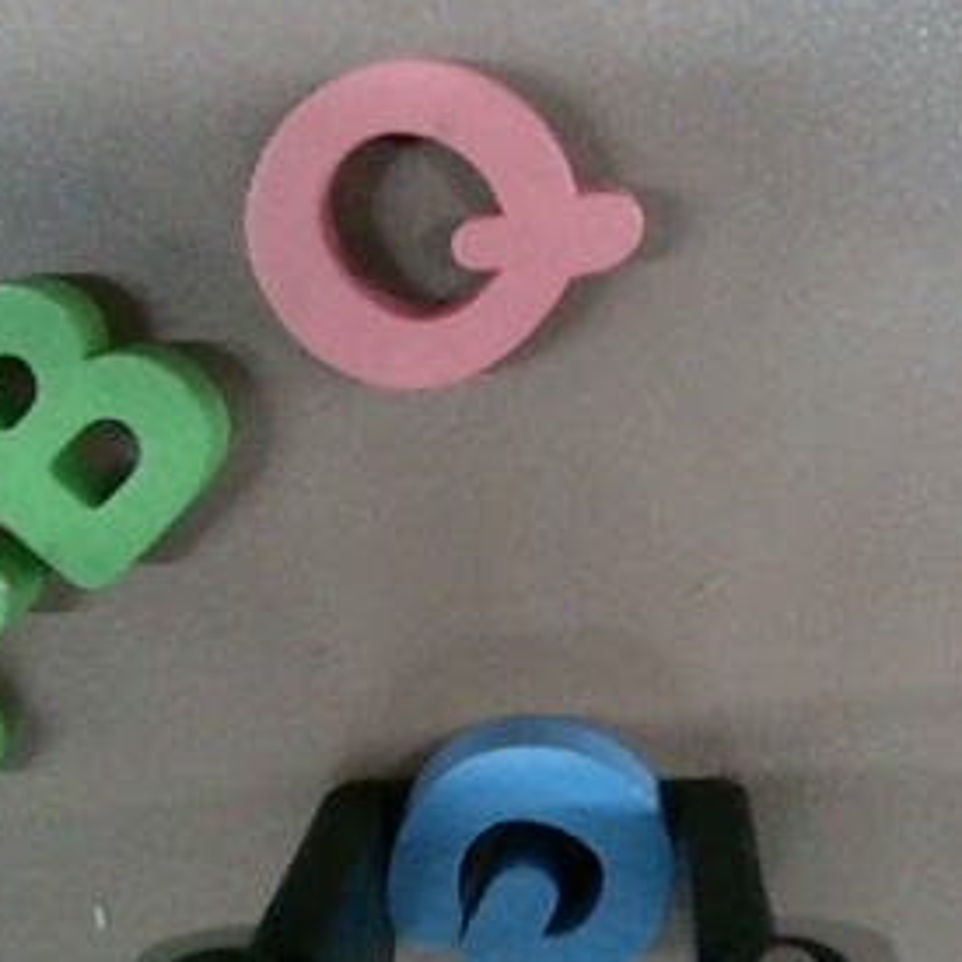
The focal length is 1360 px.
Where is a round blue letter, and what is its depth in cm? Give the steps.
Pixel: (522, 858)
Edges: (404, 812), (669, 901)
Size in the image = √((669 - 404)² + (901 - 812)²) = 280 px
Physical size ≈ 3.1 cm
Distance = focal length × physical size / size in the image = 1360 × 3.1 / 280 = 15.1 cm
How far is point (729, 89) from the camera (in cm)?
13.9
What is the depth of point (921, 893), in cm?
15.8
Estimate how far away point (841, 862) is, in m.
0.158
